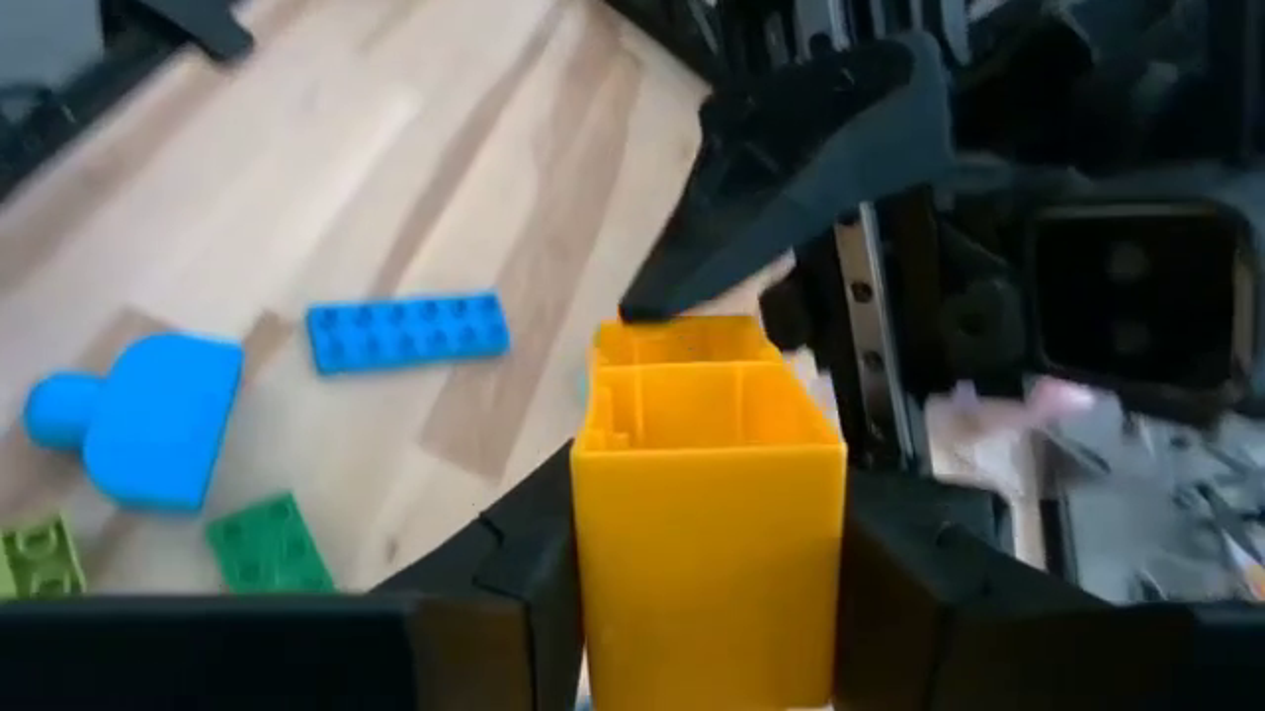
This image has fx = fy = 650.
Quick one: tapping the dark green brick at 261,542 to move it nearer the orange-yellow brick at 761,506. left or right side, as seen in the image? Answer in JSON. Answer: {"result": "left"}
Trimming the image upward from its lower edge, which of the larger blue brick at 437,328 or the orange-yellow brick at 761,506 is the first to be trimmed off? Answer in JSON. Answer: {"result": "the orange-yellow brick"}
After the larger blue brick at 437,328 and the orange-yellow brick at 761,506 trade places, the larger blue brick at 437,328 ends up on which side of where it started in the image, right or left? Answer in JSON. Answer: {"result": "right"}
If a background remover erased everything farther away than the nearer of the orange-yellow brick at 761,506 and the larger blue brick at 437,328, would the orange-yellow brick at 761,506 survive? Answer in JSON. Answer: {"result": "yes"}
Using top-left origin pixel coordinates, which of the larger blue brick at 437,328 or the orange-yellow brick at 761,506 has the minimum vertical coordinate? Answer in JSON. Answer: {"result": "the larger blue brick"}
